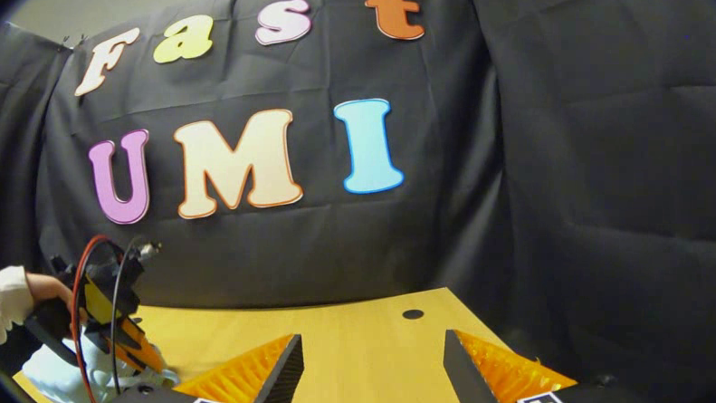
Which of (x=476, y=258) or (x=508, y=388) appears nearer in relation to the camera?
(x=508, y=388)

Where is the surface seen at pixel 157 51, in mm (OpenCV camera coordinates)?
(-903, -763, 892)

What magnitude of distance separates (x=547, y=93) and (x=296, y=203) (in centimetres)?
85.1

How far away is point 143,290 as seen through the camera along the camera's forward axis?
0.795 m

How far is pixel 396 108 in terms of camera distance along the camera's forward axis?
920 millimetres

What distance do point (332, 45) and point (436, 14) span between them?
1.732ft

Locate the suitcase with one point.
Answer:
(56, 379)

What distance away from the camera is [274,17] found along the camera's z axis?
970 mm

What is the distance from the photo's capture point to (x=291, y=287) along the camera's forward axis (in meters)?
0.833

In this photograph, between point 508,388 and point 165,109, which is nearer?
point 508,388

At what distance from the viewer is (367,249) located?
0.849 m

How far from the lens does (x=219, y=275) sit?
32.06 inches

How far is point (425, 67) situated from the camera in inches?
37.90

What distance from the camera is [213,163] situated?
82.7 cm

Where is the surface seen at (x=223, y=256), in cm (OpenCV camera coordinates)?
(-41.6, 18.8, 81.3)

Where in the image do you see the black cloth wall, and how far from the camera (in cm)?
[608,193], 50.6 cm

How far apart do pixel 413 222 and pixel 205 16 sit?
4.432ft

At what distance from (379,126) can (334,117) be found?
0.149 meters

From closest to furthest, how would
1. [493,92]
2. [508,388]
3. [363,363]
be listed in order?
[508,388] < [363,363] < [493,92]
